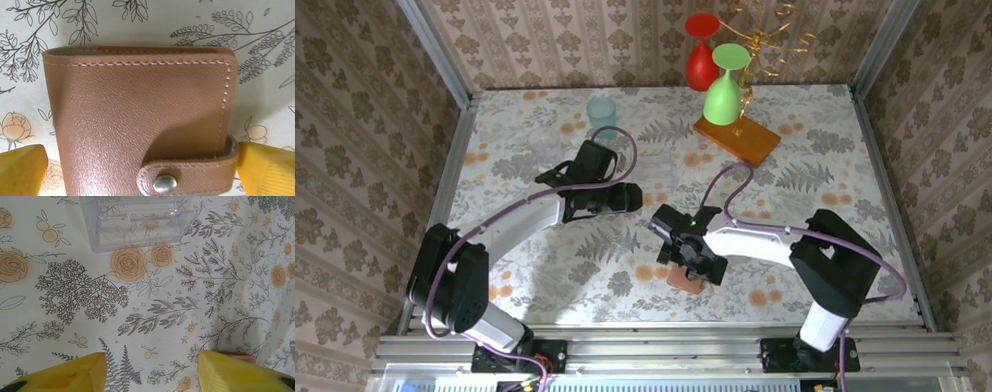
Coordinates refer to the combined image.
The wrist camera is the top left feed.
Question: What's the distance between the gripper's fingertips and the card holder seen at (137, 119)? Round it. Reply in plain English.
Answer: Right now, the card holder seen at (137, 119) is 0.03 meters from the gripper tips.

